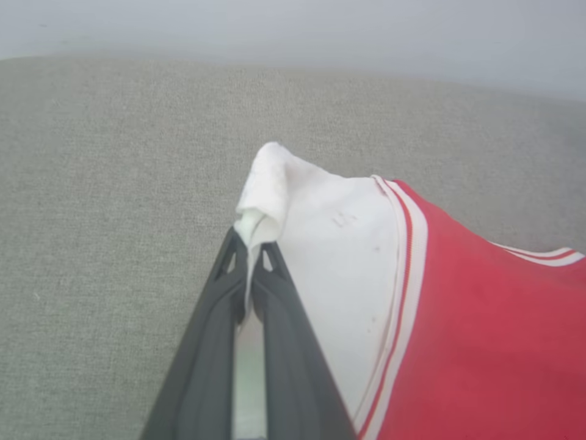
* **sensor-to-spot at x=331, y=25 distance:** 46.2 centimetres
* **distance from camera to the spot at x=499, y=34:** 49.8 centimetres
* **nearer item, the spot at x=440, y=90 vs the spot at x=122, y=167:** The spot at x=122, y=167
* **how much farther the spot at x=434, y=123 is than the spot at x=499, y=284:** 9.6 centimetres
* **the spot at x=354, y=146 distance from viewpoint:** 29.7 centimetres
